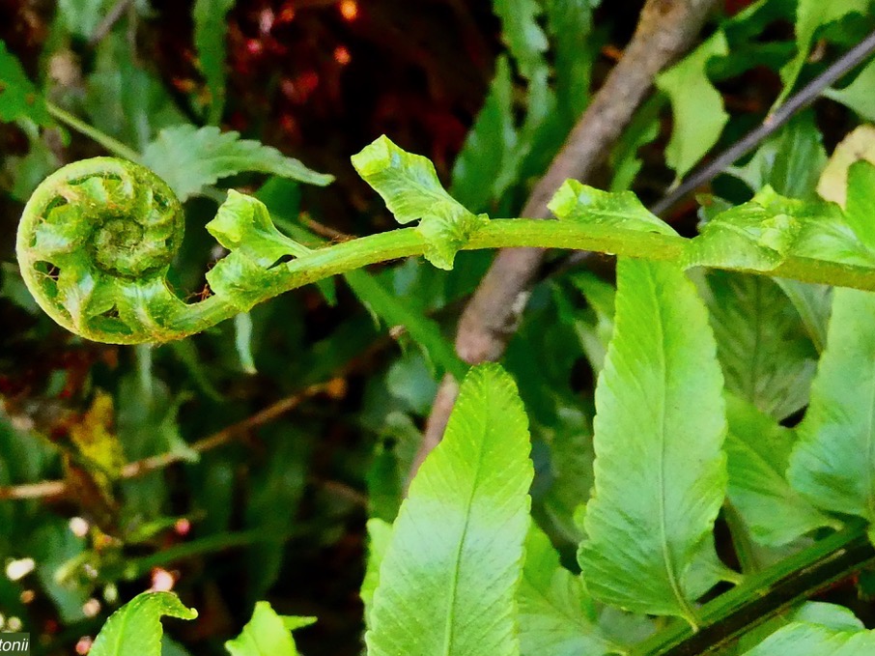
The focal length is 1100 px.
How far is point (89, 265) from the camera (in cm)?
13.0
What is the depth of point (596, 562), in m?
0.167
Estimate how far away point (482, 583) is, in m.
0.152
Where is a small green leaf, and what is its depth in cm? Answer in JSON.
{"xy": [650, 448], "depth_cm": 16.4}
